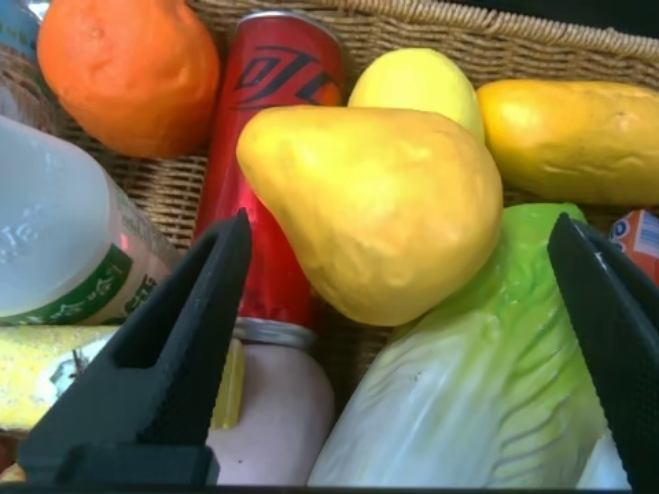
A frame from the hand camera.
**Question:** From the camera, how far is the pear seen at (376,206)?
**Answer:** 0.125 m.

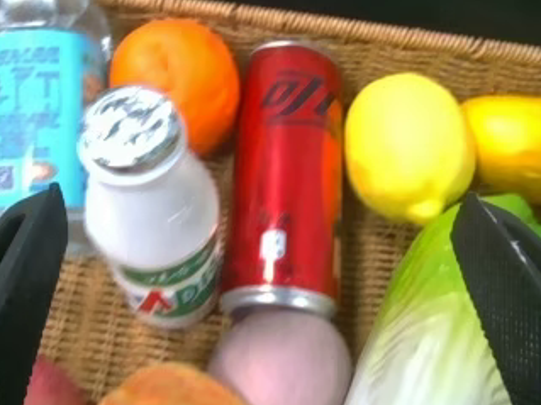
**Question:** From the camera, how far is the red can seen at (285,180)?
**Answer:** 0.267 m.

